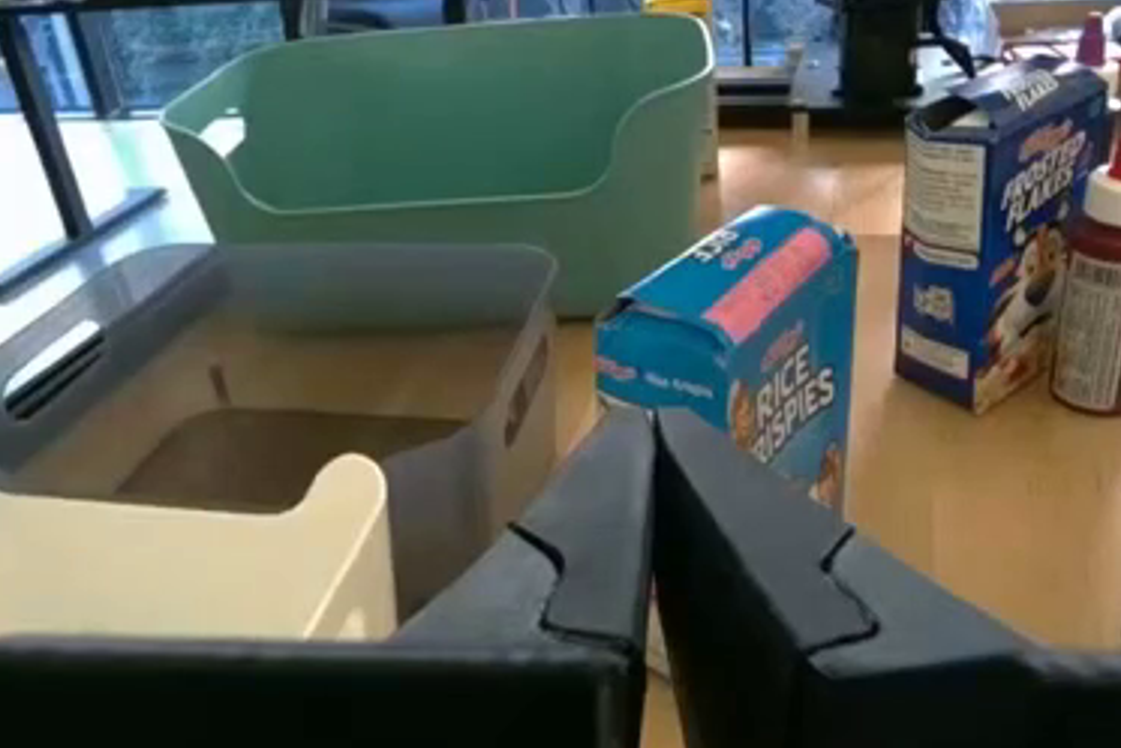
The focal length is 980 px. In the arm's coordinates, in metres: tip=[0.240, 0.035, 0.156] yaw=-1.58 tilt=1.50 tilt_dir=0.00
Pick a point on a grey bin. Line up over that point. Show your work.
Grey bin: at (232, 361)
Spot straight below the gripper: below the picture
Gap right in the picture ≈ -0.171 m
Gap up in the picture ≈ 0.304 m
Picture right, in the arm's axes = (cos(yaw), sin(yaw)) = (cos(-1.58), sin(-1.58)) = (-0.009, -1.000)
Picture up, in the arm's axes = (-sin(yaw), cos(yaw)) = (1.000, -0.009)
Move = gap right × picture right + gap up × picture up = -0.171 × (-0.009, -1.000) + 0.304 × (1.000, -0.009) = (0.306, 0.168) m
Goal = tip + move = (0.240, 0.035) + (0.306, 0.168) = (0.546, 0.203) m
Distance to move = √(0.306² + 0.168²) = 0.349 m
Lined up already (within 0.02 m)? 0.349 ≥ 0.02, so no
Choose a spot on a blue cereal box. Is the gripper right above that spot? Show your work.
Blue cereal box: at (1008, 136)
Spot straight below the gripper: below the picture
Gap right in the picture ≈ 0.149 m
Gap up in the picture ≈ 0.244 m
Picture right, in the arm's axes = (cos(yaw), sin(yaw)) = (cos(-1.58), sin(-1.58)) = (-0.009, -1.000)
Picture up, in the arm's axes = (-sin(yaw), cos(yaw)) = (1.000, -0.009)
Move = gap right × picture right + gap up × picture up = 0.149 × (-0.009, -1.000) + 0.244 × (1.000, -0.009) = (0.243, -0.151) m
Goal = tip + move = (0.240, 0.035) + (0.243, -0.151) = (0.483, -0.116) m
Distance to move = √(0.243² + (-0.151)²) = 0.286 m
Lined up (within 0.02 m)? 0.286 ≥ 0.02, so no
